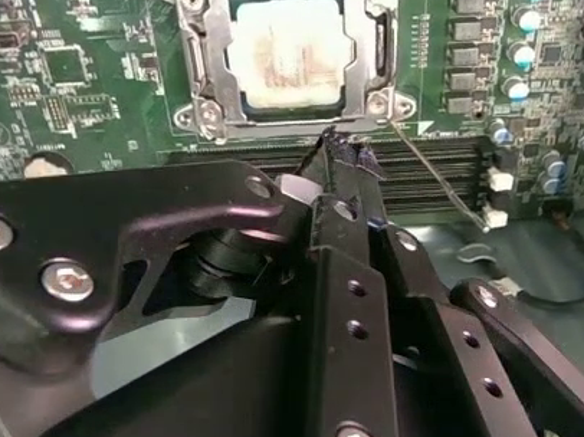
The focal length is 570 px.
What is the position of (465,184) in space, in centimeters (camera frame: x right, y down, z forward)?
(7.9, -1.6, 25.9)

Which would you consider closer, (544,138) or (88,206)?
(88,206)

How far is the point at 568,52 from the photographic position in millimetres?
225

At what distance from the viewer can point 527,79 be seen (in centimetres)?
23.2

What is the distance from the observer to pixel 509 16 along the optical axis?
0.711 ft

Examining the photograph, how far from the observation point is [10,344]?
0.066 meters

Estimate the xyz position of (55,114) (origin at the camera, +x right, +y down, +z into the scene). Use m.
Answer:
(-0.101, -0.045, 0.244)

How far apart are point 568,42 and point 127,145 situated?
18.9 cm

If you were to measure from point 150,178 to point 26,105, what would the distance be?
17.5 cm

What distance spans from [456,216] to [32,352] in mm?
231

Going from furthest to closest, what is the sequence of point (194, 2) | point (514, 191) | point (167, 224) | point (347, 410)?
point (514, 191) > point (194, 2) > point (167, 224) > point (347, 410)

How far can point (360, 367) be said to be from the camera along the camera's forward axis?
0.246 feet

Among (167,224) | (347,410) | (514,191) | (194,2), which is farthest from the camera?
(514,191)

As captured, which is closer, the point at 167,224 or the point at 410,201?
the point at 167,224

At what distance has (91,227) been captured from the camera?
0.080 m

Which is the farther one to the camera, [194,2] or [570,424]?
[194,2]

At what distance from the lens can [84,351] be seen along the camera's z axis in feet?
0.229

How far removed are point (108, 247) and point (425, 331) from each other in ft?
0.172

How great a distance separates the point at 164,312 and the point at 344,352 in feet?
0.129

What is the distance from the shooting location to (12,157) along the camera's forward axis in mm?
257

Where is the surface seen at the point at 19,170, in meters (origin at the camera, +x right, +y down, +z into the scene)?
(-0.125, -0.022, 0.261)

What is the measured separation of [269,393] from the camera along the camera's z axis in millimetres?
74

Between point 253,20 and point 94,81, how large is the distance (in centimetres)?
7.3
